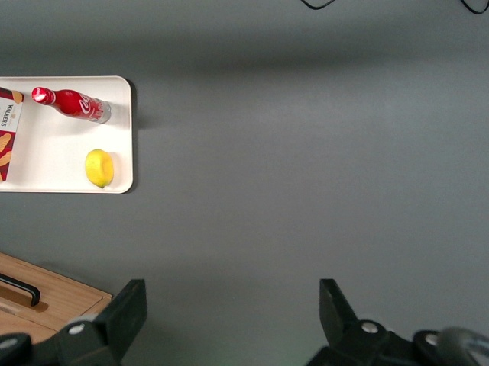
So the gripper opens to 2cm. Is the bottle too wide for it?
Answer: yes
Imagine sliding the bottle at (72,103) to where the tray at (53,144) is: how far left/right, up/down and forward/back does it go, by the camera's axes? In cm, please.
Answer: left: 12.1, down: 6.0, forward: 13.0
